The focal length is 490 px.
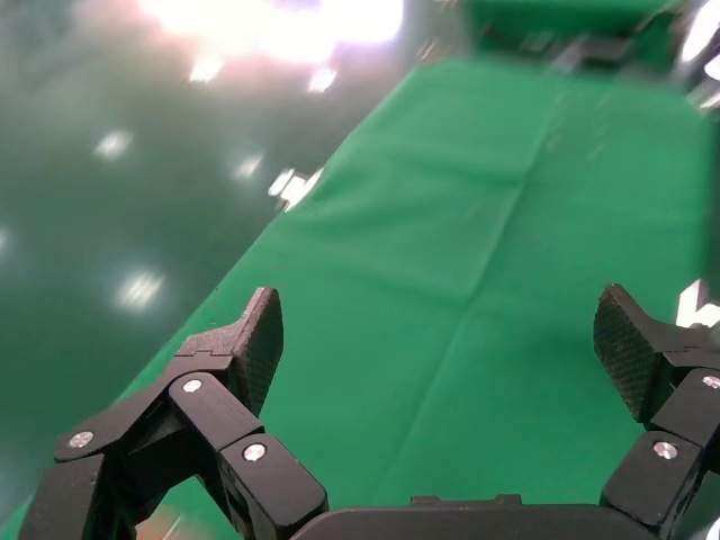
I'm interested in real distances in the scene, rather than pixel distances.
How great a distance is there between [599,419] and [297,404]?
1.099 feet

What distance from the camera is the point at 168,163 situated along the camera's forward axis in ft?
2.81

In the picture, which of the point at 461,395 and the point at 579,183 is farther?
the point at 579,183

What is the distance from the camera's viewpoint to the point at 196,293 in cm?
67.3

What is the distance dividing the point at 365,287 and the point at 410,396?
167 millimetres

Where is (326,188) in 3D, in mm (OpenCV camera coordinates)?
(-51, -129, 787)

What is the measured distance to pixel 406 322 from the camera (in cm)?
61.4

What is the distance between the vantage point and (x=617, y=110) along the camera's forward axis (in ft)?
2.84

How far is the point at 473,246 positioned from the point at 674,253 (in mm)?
281

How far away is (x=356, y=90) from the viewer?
977 millimetres

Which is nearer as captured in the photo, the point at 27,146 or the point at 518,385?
the point at 518,385

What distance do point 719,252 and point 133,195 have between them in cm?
88.8

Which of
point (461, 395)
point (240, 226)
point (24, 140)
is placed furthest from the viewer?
point (24, 140)

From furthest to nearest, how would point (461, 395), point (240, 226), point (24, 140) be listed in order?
point (24, 140)
point (240, 226)
point (461, 395)

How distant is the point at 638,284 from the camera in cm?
61.6

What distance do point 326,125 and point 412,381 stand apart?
1.751 feet

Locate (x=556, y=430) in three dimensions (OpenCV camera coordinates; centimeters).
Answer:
(21.3, 17.4, 51.0)

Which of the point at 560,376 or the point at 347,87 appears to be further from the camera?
the point at 347,87

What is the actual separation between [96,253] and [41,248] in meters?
0.09

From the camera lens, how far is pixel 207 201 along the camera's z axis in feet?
2.59

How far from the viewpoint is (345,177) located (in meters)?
0.80

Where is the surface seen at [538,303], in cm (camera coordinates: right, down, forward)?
(23.1, 4.3, 61.4)

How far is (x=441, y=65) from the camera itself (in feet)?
3.34
